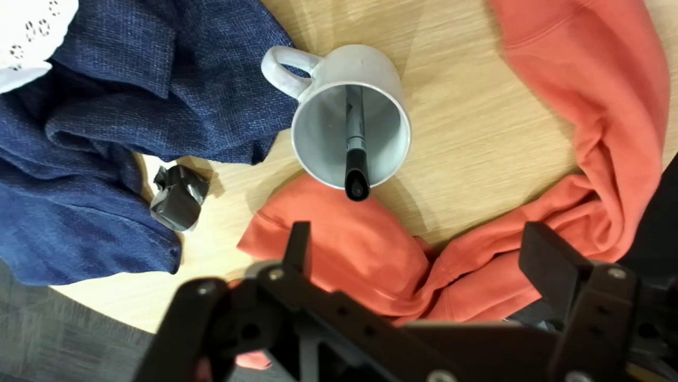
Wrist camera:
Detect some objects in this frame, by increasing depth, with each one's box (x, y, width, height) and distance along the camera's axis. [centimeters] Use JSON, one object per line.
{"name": "white paper doily", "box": [0, 0, 78, 93], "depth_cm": 26.6}
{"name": "black plastic object", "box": [345, 149, 25, 53], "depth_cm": 29.7}
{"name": "black marker", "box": [345, 85, 25, 117], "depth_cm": 29.7}
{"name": "orange sweatshirt", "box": [238, 0, 432, 324], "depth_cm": 31.8}
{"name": "white mug", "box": [261, 45, 151, 144], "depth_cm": 33.7}
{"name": "dark blue cloth", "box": [0, 0, 296, 285], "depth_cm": 36.3}
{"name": "black plastic object", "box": [150, 165, 60, 66], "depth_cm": 43.5}

